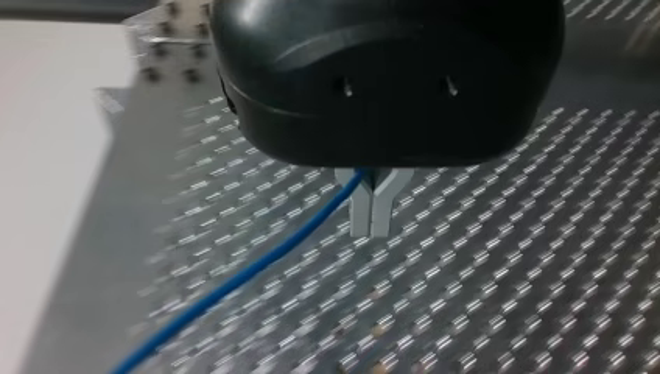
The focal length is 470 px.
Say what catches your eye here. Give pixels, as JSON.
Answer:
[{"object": "blue cable", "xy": [257, 264]}]

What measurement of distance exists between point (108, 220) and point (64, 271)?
0.119 ft

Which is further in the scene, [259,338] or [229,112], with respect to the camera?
[229,112]

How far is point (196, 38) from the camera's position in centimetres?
38.8

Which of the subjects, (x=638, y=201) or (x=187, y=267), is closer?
(x=187, y=267)

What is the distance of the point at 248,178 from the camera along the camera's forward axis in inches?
11.87

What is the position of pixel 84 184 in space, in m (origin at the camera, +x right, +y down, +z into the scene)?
(-0.173, -0.012, 0.329)

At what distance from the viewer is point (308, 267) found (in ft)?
0.872

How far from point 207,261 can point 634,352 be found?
0.767ft

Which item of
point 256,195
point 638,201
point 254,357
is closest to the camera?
point 254,357

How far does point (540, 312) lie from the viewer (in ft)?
0.854

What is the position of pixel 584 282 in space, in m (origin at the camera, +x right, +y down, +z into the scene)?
(0.144, 0.047, 0.274)

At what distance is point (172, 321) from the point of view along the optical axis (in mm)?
238

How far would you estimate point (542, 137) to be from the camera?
1.137ft

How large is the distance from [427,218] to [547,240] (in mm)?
74

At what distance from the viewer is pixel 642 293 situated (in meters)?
0.273

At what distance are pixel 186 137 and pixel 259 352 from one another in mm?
158

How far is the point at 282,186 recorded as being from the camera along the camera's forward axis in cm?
30.0
